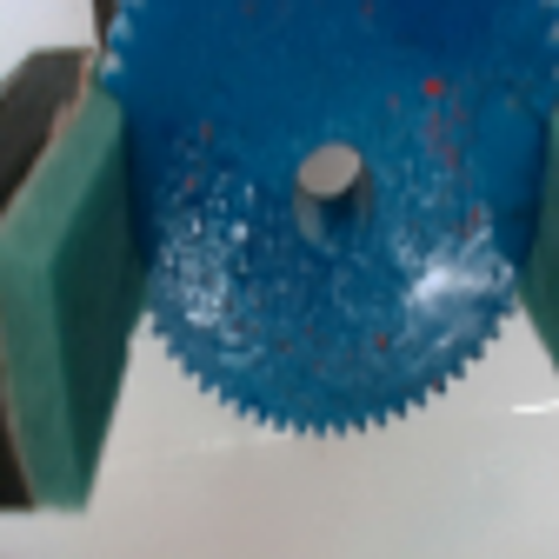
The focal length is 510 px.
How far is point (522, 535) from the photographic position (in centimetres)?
42.6

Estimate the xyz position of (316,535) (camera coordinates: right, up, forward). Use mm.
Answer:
(30, -227, 418)

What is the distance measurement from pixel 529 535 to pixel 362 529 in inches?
6.55

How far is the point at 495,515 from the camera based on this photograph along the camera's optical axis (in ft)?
1.380

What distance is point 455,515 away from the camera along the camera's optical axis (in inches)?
16.45

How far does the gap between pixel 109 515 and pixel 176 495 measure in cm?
7.0

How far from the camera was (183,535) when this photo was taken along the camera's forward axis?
0.423 m

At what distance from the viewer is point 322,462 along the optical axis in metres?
0.396

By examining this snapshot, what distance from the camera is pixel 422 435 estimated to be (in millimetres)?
393

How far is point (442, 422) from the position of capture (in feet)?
1.277

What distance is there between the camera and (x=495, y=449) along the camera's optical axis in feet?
1.321

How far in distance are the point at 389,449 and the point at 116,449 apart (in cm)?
22.6

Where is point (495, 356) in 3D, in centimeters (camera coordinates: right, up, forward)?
(16.6, -5.9, 37.2)

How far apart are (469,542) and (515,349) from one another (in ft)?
0.655

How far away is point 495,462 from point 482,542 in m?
0.090

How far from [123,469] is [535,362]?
35.4cm

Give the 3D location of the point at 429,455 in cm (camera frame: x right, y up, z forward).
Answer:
(12.3, -14.7, 40.0)

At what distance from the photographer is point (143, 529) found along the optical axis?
422 mm
